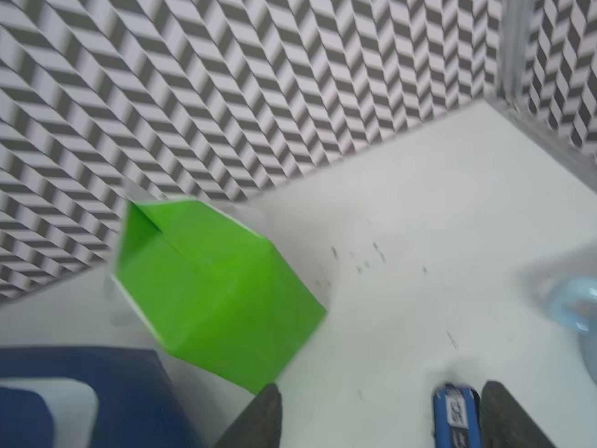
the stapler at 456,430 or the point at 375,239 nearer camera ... The stapler at 456,430.
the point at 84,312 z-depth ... 49.5 cm.
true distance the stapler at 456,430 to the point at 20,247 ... 60.8 cm.
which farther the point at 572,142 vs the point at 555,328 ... The point at 572,142.
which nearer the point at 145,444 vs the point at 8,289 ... The point at 145,444.
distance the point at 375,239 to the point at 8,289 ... 57.4 cm.
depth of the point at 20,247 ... 52.6 cm.
